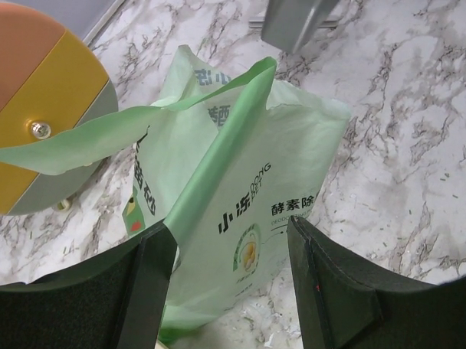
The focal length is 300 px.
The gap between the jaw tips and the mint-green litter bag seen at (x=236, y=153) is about 3.5cm.
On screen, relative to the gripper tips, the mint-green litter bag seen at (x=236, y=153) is higher.
